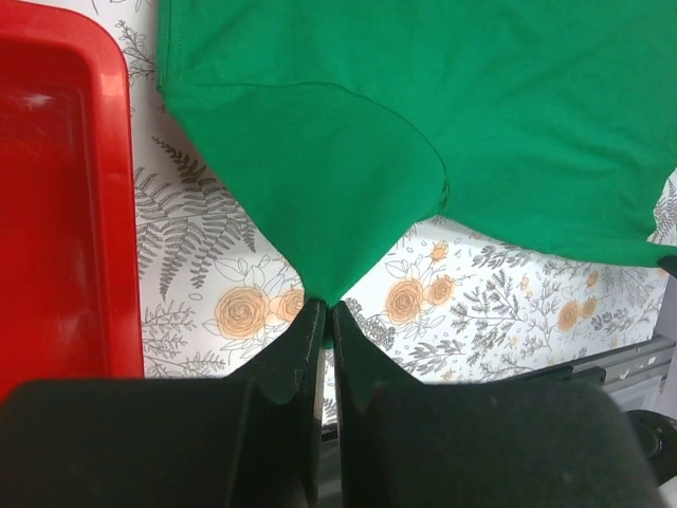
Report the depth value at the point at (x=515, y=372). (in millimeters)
About 477 millimeters.
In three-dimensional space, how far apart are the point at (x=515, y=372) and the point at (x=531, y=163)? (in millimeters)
Close to 239 millimeters.
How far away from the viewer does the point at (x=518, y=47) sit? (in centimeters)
35.3 centimeters, roughly.
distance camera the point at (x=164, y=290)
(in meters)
Close to 0.269 meters.
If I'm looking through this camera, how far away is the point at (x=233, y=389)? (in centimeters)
Maybe 3.9 centimeters.
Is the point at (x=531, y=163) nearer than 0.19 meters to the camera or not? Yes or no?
no
